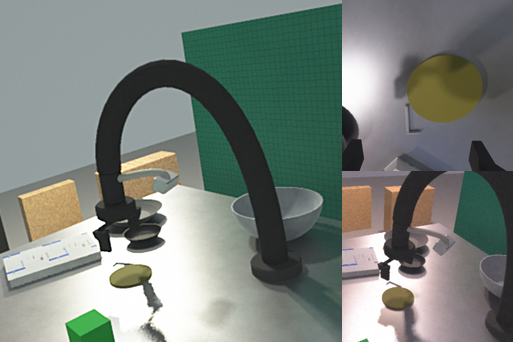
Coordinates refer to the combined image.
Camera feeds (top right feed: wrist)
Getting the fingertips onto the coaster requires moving 1 inch to the right, 1 inch up and 2 inches forward.
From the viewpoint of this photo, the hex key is 8 inches away.
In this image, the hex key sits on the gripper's left.
